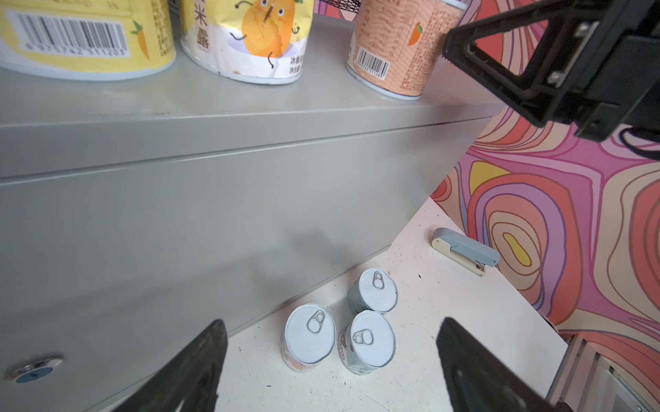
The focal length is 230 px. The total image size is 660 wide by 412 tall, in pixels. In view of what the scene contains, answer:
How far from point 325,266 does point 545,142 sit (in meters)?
0.574

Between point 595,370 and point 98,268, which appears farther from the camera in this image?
point 595,370

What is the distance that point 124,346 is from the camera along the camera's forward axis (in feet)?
0.671

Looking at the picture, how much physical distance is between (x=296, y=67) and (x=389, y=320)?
0.436 metres

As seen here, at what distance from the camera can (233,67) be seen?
4.99 inches

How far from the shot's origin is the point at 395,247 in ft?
1.835

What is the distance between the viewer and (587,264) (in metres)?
0.516

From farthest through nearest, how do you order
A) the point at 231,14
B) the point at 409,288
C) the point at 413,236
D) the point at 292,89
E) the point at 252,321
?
the point at 413,236, the point at 409,288, the point at 252,321, the point at 292,89, the point at 231,14

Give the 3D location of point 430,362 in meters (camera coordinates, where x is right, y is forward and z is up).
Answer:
(0.177, 0.414, -0.270)

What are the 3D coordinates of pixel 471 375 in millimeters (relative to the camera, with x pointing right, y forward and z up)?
(42, 69, -49)

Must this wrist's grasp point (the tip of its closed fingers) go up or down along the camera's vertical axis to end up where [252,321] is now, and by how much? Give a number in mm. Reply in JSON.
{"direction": "down", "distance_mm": 124}

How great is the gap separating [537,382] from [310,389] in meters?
0.453

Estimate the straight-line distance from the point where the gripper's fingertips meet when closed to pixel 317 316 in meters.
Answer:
0.276

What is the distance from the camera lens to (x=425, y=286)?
0.514 meters

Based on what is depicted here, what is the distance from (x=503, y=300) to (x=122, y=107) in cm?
72.8

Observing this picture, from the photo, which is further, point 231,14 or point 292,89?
point 292,89

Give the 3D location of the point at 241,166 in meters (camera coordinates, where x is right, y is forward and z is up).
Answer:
(-0.053, 0.135, 0.020)

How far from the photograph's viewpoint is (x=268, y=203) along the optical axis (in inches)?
6.85

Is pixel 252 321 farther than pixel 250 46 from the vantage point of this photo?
Yes

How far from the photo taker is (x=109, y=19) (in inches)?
3.48

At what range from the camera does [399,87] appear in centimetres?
18.3

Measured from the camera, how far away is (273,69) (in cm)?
13.6

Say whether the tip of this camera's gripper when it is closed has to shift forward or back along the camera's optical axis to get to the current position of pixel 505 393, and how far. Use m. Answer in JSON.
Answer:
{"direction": "back", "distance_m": 0.035}

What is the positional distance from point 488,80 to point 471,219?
656 mm

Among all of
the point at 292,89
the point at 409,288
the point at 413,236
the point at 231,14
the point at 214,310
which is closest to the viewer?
the point at 231,14

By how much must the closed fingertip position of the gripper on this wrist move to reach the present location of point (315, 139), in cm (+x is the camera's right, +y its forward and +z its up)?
(-1.1, 6.1, 9.0)

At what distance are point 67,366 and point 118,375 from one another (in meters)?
0.077
